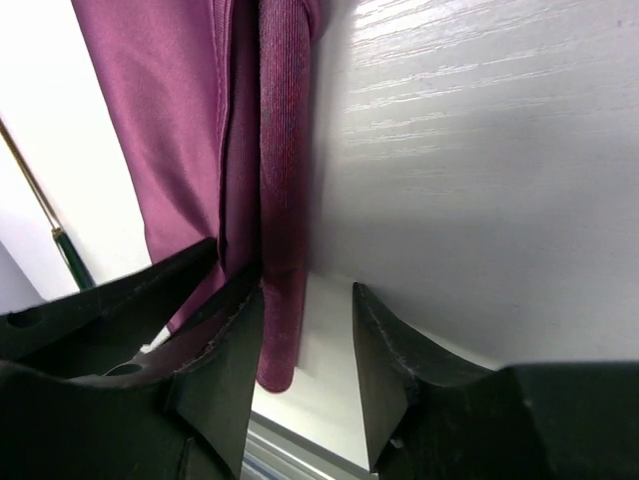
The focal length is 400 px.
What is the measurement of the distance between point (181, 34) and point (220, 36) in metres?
0.021

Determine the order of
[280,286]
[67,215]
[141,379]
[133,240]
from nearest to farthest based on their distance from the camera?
[141,379] < [280,286] < [133,240] < [67,215]

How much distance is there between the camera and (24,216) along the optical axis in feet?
1.401

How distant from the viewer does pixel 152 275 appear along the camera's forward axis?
14.3cm

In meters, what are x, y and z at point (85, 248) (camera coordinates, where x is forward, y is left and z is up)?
(0.349, 0.210, -0.005)

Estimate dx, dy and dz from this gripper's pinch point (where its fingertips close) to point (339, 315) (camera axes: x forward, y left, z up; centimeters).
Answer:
(1.7, -1.3, -1.1)

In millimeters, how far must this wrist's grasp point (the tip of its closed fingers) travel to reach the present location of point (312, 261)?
14

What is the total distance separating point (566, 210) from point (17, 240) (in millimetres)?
635

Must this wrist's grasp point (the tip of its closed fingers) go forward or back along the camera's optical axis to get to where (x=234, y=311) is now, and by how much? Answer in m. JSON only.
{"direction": "back", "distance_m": 0.035}

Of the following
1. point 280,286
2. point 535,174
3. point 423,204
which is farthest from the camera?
point 280,286

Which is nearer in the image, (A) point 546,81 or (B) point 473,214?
(A) point 546,81

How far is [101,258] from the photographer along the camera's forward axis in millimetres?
336

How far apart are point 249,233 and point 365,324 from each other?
0.060 metres

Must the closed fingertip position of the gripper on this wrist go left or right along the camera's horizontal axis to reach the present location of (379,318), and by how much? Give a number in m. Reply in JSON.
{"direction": "right", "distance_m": 0.021}

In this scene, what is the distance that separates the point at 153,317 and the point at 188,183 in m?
0.055

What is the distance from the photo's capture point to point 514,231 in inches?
3.90

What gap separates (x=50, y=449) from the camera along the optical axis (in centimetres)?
3.8

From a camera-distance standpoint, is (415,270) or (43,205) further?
(43,205)

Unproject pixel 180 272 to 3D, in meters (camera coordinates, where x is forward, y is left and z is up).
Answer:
(0.150, 0.054, -0.011)

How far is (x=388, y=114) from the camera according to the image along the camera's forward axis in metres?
0.103

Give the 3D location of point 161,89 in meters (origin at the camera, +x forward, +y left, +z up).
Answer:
(0.140, 0.057, 0.055)

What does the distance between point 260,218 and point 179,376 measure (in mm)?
80

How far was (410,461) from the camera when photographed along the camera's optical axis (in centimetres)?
6.3

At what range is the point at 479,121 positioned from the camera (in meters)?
0.090

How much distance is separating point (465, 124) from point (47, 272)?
57.6cm

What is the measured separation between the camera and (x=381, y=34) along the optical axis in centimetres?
9.3
